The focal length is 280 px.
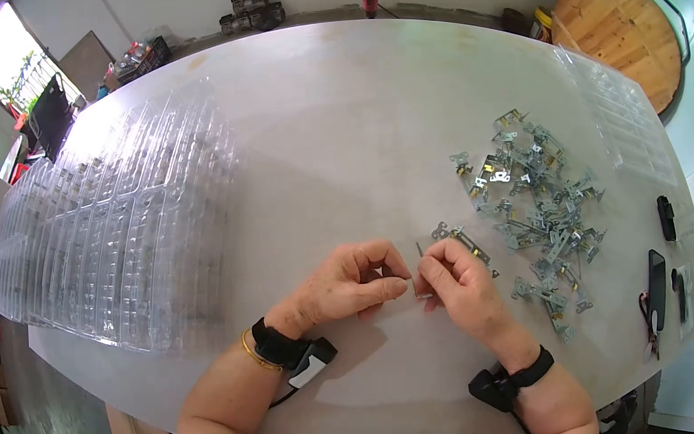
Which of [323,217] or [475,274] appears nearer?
[475,274]

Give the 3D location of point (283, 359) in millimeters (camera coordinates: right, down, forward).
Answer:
(-76, 166, 288)

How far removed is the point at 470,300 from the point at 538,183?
270mm

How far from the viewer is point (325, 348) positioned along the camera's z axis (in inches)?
11.63

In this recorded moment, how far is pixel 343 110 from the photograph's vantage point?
47.6cm

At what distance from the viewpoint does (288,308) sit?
11.24 inches

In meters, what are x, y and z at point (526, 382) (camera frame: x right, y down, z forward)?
(0.210, 0.188, 0.230)

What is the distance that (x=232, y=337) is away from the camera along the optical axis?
347 mm

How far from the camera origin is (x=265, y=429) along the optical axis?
0.958 ft

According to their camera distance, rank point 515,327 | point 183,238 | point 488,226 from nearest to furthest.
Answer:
point 515,327 → point 183,238 → point 488,226

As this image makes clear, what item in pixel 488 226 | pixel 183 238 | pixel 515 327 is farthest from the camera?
pixel 488 226

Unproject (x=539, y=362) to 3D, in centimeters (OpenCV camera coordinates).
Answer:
(22.2, 16.2, 22.8)

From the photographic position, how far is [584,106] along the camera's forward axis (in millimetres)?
443

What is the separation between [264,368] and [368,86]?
0.505 meters

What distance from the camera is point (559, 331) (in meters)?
0.301

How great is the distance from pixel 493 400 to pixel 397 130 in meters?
0.428

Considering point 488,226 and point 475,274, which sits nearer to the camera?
point 475,274

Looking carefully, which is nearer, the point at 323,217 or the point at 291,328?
the point at 291,328

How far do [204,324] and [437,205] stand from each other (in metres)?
0.352

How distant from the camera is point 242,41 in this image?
1.999ft

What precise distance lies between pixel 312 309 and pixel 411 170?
0.827 ft

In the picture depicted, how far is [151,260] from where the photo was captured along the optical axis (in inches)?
9.90

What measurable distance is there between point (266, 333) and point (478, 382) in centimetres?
26.0
